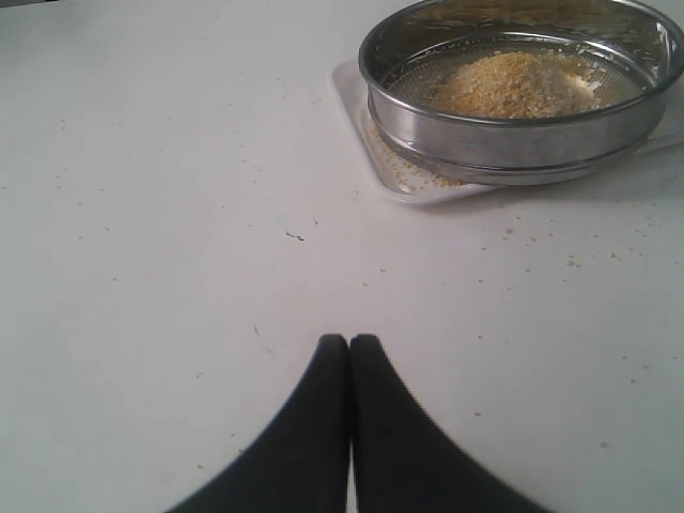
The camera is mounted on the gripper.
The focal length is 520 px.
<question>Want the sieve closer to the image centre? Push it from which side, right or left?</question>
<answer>right</answer>
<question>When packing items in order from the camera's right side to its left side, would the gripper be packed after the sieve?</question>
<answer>yes</answer>
